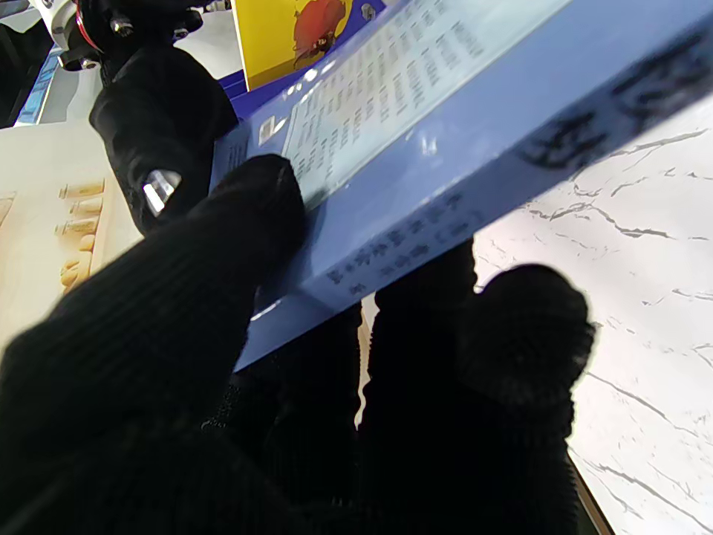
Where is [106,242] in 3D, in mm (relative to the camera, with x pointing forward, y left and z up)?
(754, 490, 49)

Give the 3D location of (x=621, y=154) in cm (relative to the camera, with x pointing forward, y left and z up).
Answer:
(27.5, -16.7, 7.2)

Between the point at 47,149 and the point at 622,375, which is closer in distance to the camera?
the point at 622,375

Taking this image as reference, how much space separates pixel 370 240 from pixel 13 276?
2.832ft

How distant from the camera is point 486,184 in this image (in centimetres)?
7.9

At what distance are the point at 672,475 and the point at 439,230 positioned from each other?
1.017 feet

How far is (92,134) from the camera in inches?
39.80

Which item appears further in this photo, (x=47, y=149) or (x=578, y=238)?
(x=47, y=149)

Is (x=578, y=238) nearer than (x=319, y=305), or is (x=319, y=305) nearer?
(x=319, y=305)

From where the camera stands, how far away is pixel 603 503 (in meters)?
0.344

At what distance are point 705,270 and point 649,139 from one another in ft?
0.268

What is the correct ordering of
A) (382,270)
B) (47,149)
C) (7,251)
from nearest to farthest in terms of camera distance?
1. (382,270)
2. (7,251)
3. (47,149)

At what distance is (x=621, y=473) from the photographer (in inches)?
12.65

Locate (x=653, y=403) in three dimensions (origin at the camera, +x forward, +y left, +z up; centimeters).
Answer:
(28.5, -19.7, -9.1)

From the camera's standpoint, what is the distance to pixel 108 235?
2.518 ft

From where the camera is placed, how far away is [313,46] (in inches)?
13.52

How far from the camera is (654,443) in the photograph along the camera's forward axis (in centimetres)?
28.9

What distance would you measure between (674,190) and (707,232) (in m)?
0.030

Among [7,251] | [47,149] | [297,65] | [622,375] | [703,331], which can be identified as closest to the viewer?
[703,331]

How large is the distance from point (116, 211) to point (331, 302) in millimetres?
888

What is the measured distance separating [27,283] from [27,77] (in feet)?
12.066

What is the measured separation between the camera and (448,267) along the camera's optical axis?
0.358ft

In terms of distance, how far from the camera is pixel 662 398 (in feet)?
0.909
